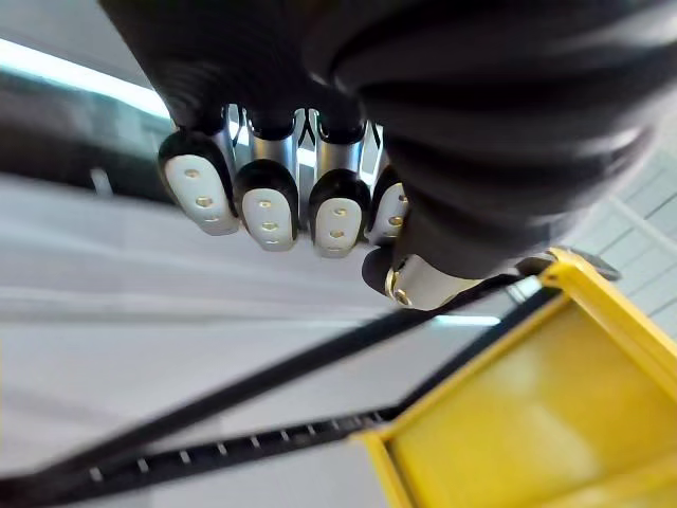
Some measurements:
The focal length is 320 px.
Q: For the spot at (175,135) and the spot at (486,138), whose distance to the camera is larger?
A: The spot at (175,135) is more distant.
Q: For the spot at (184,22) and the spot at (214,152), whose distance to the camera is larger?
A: The spot at (214,152) is more distant.
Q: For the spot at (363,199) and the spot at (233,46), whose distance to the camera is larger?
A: The spot at (363,199) is more distant.
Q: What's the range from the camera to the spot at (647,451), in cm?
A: 18.9 cm, roughly.
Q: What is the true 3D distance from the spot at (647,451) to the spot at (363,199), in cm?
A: That's roughly 23.6 cm.
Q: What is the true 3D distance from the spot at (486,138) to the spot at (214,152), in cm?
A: Just about 7.8 cm.
